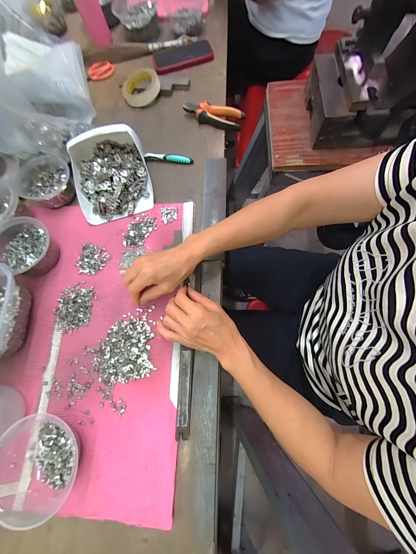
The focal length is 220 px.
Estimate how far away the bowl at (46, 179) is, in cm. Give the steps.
Edges: (18, 186), (74, 186)
Actual span across the line of sight ≈ 12.2 cm
Apparent span = 74 - 18 = 56 px
Depth = focal length * actual span / apparent span = 220 * 12.2 / 56 = 47.9 cm
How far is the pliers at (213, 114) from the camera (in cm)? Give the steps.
Edges: (182, 107), (240, 124)
Actual span across the line of sight ≈ 14.5 cm
Apparent span = sqrt((240 - 182)^2 + (124 - 107)^2) = 60 px
Depth = focal length * actual span / apparent span = 220 * 14.5 / 60 = 53.2 cm
